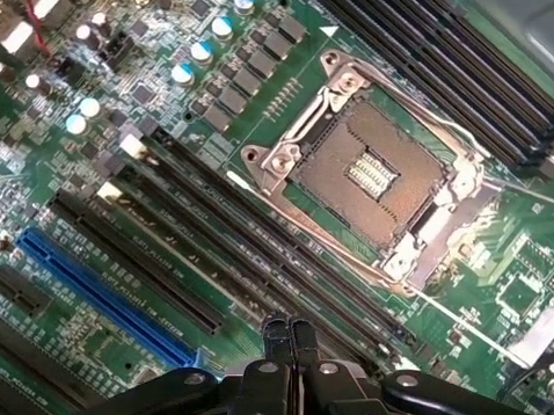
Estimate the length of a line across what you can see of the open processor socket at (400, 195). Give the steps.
Real size ≈ 8.7 cm
Edge pixels: (299, 116), (456, 239)
Size in pixels = √((456 − 299)² + (239 − 116)²) = 199 px
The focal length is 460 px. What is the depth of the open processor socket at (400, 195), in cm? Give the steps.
Depth = focal length × real size ÷ size in pixels = 460 × 8.7 ÷ 199 = 20.1 cm
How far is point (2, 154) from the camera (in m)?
0.20
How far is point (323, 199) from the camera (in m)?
0.20
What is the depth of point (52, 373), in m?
0.19
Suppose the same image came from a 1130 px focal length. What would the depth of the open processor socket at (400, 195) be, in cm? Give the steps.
Depth = focal length × real size ÷ size in pixels = 1130 × 8.7 ÷ 199 = 49.4 cm
